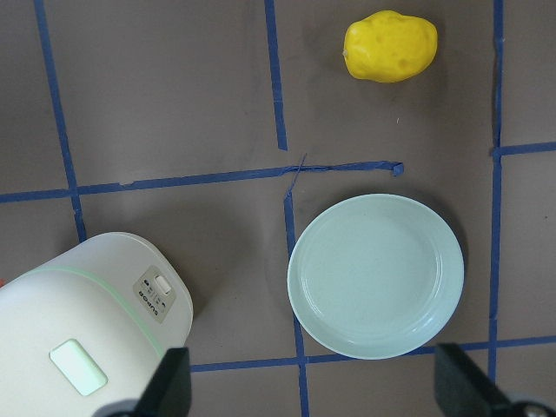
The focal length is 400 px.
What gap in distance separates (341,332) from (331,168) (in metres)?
0.20

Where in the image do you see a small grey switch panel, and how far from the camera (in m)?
(155, 298), 0.381 m

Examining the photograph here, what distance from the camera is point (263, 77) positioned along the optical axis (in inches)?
17.20

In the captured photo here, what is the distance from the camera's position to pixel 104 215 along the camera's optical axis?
47.1cm

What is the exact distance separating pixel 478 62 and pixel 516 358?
36.7 cm

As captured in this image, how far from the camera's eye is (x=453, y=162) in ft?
1.49

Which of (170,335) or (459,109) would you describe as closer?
(170,335)

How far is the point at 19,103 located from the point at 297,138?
0.31 meters

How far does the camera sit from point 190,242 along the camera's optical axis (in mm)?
478

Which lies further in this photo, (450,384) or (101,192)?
(101,192)

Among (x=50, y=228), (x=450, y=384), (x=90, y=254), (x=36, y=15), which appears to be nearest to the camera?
(x=450, y=384)

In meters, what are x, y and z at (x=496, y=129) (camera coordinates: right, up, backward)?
(0.238, 0.086, -0.447)

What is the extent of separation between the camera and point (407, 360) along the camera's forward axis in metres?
0.51

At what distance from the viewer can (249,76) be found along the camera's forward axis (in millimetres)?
437

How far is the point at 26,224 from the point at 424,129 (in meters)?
0.47

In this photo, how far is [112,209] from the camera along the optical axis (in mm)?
470

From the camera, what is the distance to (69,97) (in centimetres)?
44.1

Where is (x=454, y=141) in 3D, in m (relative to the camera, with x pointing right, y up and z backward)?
(0.192, 0.073, -0.450)
